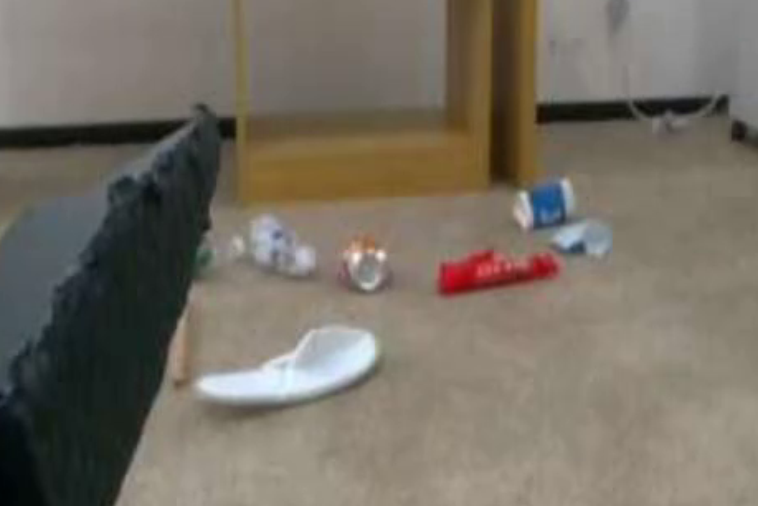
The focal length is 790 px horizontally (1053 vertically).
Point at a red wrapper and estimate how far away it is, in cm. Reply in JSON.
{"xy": [484, 270], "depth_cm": 136.7}
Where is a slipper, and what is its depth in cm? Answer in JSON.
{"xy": [336, 358], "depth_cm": 109.8}
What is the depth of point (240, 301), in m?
1.322
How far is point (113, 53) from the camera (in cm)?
219.3
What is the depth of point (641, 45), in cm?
257.0
